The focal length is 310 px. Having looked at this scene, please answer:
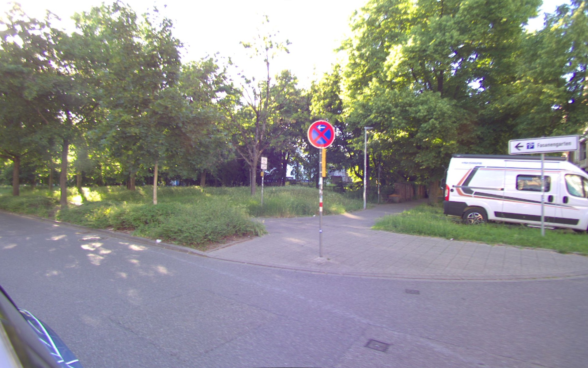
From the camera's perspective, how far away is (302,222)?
12.6 metres

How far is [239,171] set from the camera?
3726 centimetres

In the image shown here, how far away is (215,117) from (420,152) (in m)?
14.6

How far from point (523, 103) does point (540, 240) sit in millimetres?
8711

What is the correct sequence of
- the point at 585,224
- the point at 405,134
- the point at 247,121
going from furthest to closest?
1. the point at 247,121
2. the point at 405,134
3. the point at 585,224

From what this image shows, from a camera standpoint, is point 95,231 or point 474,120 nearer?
point 95,231

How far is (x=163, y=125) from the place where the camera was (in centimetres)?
1079

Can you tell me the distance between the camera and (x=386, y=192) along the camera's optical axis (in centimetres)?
2655

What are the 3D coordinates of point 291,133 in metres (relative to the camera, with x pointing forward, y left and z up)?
(32.72, -0.17, 5.09)

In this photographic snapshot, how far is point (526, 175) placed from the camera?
10.1 m

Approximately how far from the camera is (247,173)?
3667 cm

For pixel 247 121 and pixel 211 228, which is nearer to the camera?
pixel 211 228

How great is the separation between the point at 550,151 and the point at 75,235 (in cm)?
1468

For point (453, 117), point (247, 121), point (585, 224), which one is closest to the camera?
point (585, 224)

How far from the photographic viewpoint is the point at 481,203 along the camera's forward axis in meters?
10.6

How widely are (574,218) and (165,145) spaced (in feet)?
44.2

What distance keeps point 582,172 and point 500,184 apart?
2.14 metres

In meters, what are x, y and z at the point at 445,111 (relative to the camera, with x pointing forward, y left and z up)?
(14.57, -7.42, 3.32)

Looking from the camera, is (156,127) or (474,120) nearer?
(156,127)

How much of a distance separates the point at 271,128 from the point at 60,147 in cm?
2219

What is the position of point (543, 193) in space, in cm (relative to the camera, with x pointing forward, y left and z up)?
(986, -820, -33)

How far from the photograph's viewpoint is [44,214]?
15290mm

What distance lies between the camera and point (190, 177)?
11431mm
